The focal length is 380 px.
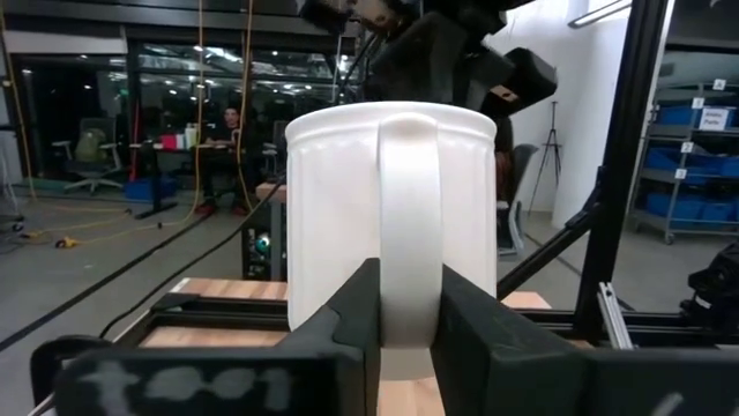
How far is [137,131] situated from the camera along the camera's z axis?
14.095 ft

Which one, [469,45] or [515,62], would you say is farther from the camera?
[515,62]

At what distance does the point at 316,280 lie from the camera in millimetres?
116

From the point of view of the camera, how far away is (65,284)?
7.861ft

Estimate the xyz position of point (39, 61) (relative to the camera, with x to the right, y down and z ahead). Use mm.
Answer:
(-3812, -1718, 4248)

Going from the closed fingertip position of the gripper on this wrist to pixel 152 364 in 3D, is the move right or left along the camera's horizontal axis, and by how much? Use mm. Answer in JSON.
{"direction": "left", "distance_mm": 31}

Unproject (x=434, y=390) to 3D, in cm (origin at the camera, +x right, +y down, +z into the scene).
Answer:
(8.4, 23.8, 49.6)

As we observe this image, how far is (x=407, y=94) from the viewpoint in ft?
0.758

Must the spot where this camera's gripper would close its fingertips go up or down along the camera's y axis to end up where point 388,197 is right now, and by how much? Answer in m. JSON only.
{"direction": "up", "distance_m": 0.022}

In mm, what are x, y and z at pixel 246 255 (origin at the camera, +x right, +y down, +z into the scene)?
(-822, 291, 2450)

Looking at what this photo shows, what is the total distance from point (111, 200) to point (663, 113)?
6.315m

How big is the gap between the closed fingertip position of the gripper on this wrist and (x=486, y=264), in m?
0.031

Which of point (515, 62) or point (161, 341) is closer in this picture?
point (515, 62)

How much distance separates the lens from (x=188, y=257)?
2.961 meters

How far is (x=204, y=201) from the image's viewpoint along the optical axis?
13.927 feet

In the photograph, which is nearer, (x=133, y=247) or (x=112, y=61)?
(x=133, y=247)

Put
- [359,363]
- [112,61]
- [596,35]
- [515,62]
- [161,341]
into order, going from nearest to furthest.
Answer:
1. [359,363]
2. [515,62]
3. [161,341]
4. [596,35]
5. [112,61]

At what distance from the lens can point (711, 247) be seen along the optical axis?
3944 mm

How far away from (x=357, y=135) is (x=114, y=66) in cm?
532.4

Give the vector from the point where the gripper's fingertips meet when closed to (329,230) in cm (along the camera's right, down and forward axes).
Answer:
(-2.3, -1.3, 0.4)

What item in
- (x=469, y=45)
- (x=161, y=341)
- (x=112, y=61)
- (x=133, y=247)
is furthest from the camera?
(x=112, y=61)

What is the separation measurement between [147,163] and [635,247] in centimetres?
529.0

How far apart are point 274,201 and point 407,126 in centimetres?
183.1

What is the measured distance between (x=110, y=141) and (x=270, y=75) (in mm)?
2141

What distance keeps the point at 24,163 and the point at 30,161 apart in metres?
0.154

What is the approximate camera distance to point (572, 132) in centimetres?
387.5

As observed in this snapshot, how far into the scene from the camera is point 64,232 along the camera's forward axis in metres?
3.298
